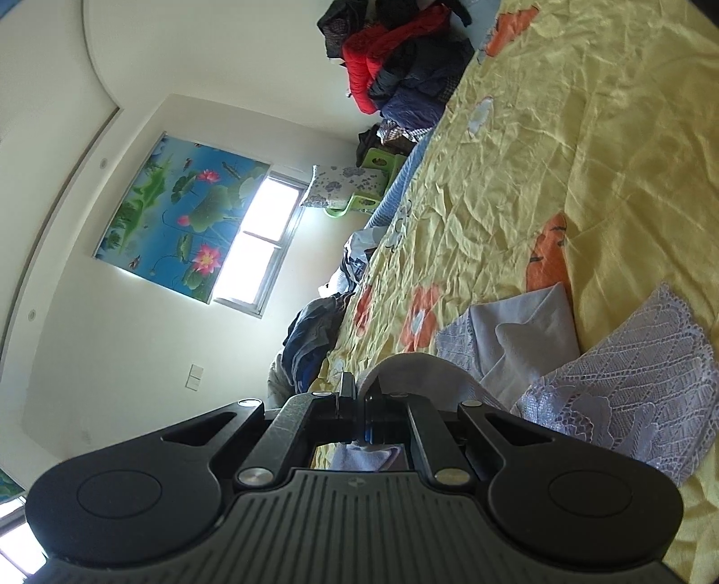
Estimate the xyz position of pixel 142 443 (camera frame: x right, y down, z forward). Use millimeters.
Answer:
(-44, 30, 55)

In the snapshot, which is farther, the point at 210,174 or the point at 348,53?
the point at 210,174

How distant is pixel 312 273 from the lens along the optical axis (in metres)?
2.47

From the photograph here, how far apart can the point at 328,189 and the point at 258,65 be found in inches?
47.64

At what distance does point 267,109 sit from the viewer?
2568mm

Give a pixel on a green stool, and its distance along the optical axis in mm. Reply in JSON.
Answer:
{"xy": [366, 203], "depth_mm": 2101}

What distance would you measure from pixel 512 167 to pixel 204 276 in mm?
2378

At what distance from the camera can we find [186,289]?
2233 millimetres

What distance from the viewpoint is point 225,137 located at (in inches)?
98.93

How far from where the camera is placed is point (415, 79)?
1133 mm

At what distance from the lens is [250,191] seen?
8.109 ft

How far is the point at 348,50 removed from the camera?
113.5 cm

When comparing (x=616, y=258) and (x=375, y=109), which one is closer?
(x=616, y=258)

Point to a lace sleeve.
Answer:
(638, 395)

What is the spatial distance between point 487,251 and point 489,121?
18.7 cm

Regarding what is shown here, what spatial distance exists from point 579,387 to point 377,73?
58.32 inches

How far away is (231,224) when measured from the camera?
239.4cm

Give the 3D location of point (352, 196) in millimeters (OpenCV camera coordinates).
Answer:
(-21, -673, 2096)

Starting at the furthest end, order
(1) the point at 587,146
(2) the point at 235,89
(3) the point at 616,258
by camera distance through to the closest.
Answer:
(2) the point at 235,89 > (1) the point at 587,146 > (3) the point at 616,258
